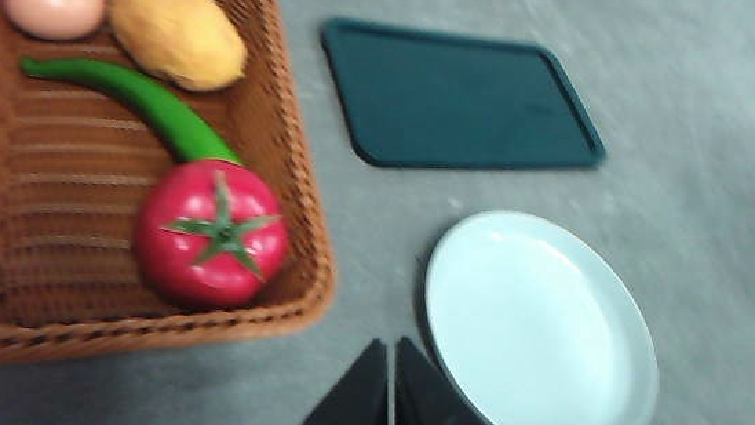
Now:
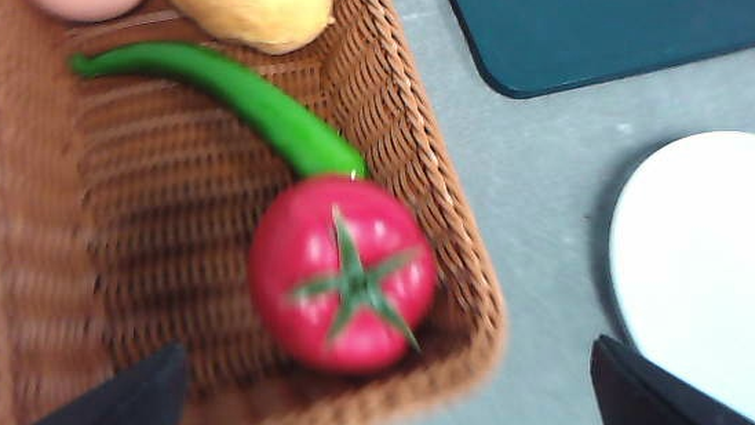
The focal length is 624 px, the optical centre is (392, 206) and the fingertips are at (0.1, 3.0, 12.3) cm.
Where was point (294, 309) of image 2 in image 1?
[170, 240]
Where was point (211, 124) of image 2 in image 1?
[128, 131]
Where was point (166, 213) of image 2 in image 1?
[73, 185]
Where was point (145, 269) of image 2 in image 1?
[45, 223]
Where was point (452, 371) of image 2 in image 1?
[285, 312]
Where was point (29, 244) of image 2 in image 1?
out of view
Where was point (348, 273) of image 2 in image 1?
[219, 224]
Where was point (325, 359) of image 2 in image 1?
[188, 280]
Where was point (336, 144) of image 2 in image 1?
[227, 148]
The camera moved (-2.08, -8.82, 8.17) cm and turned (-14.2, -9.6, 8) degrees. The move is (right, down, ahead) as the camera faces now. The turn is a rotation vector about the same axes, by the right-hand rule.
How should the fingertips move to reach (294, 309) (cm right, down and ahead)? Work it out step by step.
Match in image 1: (170, 240)
Lens distortion: small
Corrected for the turn = (170, 240) rotated by (14.2, 9.6, -8) degrees = (276, 109)
Disparity in y = 109 - 309 = -200 px
Pixels from centre = 109 - 206 = -97 px
Depth = (focal length * move down - pixels from centre * move ahead) / disparity = (624 * (-8.82) - (-97) * 8.17) / (-200) = (-5503.68 - (-792.49)) / (-200) = -4711.19 / (-200) = 23.6 cm
Right of the camera = (x - centre x) * depth / focal length = (294 - 392) * 23.6 / 624 = -3.7 cm
Down from the camera = (y - centre y) * depth / focal length = (309 - 206) * 23.6 / 624 = 3.9 cm
From the fingertips = (right, down, depth) - fingertips = (-3.7, 3.9, 23.6) - (0.1, 3.0, 12.3) = (-3.8, 0.9, 11.3) cm
Between the fingers? no
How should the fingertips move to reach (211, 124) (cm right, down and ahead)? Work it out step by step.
Match in image 1: (128, 131)
Lens distortion: small
Corrected for the turn = (128, 131) rotated by (14.2, 9.6, -8) degrees = (215, 7)
Disparity in y = 7 - 124 = -117 px
Pixels from centre = 7 - 206 = -199 px
Depth = (focal length * move down - pixels from centre * move ahead) / disparity = (624 * (-8.82) - (-199) * 8.17) / (-117) = (-5503.68 - (-1625.83)) / (-117) = -3877.85 / (-117) = 33.1 cm
Right of the camera = (x - centre x) * depth / focal length = (211 - 392) * 33.1 / 624 = -9.6 cm
Down from the camera = (y - centre y) * depth / focal length = (124 - 206) * 33.1 / 624 = -4.3 cm
From the fingertips = (right, down, depth) - fingertips = (-9.6, -4.3, 33.1) - (0.1, 3.0, 12.3) = (-9.7, -7.3, 20.8) cm
Between the fingers? no
